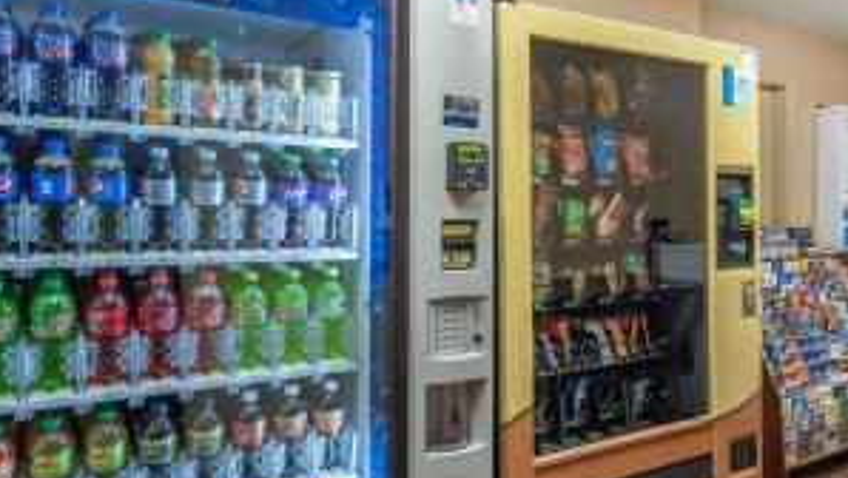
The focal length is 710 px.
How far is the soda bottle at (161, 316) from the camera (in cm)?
169.3
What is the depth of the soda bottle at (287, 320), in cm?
186.5
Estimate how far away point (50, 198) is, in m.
1.55
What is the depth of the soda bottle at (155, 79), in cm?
171.1
